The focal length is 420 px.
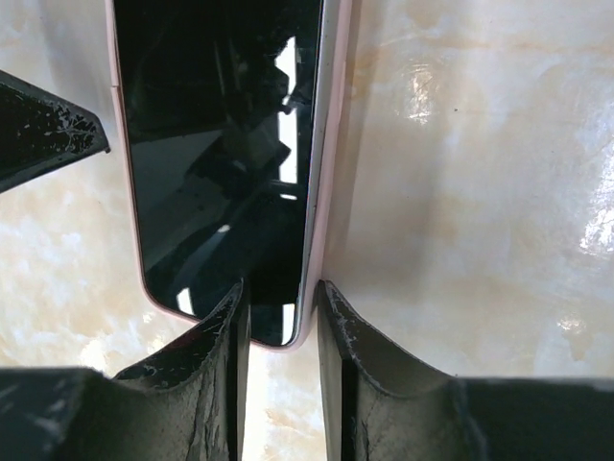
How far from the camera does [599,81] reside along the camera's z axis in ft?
0.338

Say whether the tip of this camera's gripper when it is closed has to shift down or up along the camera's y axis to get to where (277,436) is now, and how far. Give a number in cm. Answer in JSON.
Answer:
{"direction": "down", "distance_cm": 7.2}

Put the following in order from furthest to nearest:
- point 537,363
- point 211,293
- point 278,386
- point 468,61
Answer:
1. point 278,386
2. point 211,293
3. point 537,363
4. point 468,61

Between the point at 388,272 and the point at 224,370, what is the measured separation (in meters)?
0.079

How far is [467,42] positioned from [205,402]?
106mm

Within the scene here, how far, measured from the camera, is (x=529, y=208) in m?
0.118

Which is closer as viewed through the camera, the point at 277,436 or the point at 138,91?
the point at 138,91

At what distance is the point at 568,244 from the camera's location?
118 mm

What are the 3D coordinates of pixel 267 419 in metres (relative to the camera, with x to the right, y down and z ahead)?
(-0.018, 0.085, 0.186)

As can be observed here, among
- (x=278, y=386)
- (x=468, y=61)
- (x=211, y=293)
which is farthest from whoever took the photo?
(x=278, y=386)

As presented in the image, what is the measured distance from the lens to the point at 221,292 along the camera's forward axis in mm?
155

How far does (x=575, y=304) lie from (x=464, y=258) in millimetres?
33

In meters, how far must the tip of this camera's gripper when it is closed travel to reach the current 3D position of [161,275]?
0.053

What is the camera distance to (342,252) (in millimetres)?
144

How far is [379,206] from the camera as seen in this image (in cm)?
13.4

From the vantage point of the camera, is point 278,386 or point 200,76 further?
point 278,386

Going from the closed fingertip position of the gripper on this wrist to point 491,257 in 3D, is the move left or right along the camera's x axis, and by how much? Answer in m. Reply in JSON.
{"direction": "right", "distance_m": 0.063}

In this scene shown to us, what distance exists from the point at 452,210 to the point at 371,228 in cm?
2.6

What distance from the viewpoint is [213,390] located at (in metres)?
0.066

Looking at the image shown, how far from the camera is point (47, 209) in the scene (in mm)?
191

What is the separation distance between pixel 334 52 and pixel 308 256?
0.205 feet

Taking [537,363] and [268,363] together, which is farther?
[268,363]

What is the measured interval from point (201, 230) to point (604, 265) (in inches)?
4.94

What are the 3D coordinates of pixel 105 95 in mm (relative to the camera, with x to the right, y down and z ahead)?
(-78, -52, 157)

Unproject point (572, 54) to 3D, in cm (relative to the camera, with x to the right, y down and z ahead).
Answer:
(6.5, -4.3, 10.3)

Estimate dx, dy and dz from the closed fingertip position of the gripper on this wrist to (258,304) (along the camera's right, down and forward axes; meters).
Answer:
(-0.010, 0.005, 0.002)

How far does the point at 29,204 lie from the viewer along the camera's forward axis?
19.5 cm
